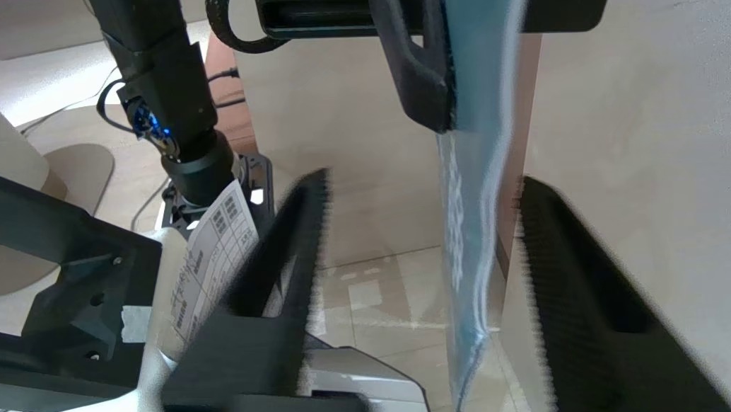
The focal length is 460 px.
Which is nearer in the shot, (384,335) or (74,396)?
(74,396)

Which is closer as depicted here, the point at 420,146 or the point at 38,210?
the point at 38,210

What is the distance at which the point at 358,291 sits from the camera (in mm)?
1149

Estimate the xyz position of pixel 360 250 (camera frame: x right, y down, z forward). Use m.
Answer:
(-0.012, 0.113, 1.134)

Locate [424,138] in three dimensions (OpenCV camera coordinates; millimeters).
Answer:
(113, -127, 864)

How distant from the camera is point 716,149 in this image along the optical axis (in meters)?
0.255

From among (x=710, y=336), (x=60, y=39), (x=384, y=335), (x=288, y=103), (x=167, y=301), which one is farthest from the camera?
(x=60, y=39)

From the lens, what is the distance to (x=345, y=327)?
1.094m

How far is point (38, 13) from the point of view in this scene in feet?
8.856

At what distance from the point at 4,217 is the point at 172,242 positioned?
0.122 meters

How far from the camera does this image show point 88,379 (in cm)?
30.3

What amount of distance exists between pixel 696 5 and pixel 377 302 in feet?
3.101

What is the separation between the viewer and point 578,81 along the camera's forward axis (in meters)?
0.395

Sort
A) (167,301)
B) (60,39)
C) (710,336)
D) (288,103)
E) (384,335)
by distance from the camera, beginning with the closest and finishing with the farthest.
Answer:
(710,336) < (167,301) < (288,103) < (384,335) < (60,39)

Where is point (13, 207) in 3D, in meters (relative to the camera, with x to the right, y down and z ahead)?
(-0.253, 0.001, 0.334)

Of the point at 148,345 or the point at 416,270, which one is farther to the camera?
the point at 416,270

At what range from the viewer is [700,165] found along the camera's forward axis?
0.888 ft

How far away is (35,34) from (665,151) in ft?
11.240

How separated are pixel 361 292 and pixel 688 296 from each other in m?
0.886

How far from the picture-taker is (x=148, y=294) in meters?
0.372

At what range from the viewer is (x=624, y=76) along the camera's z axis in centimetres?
32.7

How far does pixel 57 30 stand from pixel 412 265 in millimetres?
2811

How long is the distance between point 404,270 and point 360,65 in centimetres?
57.6
